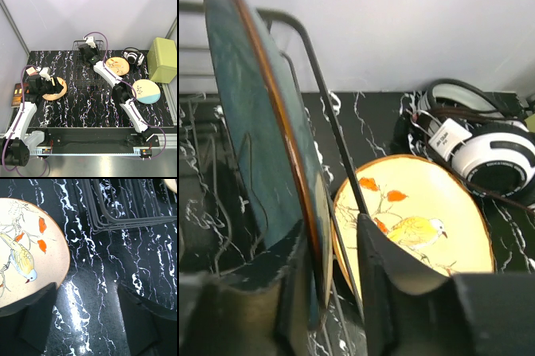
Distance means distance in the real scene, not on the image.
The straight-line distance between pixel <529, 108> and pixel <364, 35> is 17.1 in.
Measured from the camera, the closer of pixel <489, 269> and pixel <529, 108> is pixel <489, 269>.
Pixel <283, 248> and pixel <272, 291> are 1.6 in apart.
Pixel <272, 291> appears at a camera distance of 2.4 in.
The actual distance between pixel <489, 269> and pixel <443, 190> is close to 4.1 in.
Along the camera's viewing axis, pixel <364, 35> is 12.9 in out.
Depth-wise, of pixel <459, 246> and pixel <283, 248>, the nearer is pixel <283, 248>.
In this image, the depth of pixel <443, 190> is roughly 15.3 in.
